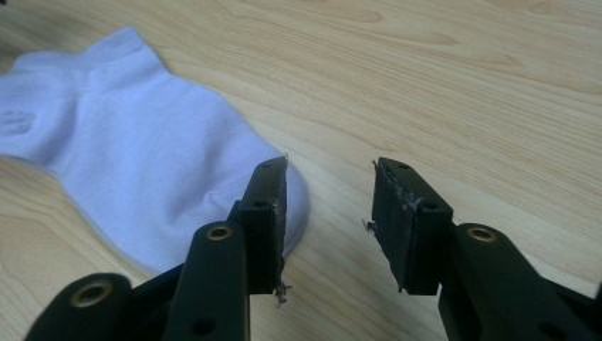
### Say the depth of the sock @ [144, 158].
Approximately 6.0 inches

### Say the depth of pixel [589, 171].
Approximately 5.7 inches

### Say the depth of pixel [227, 93].
Approximately 7.1 inches

### Say the depth of pixel [533, 191].
Approximately 5.6 inches

### Say the depth of pixel [165, 269].
Approximately 4.3 inches

### Say the depth of pixel [589, 202].
Approximately 5.4 inches

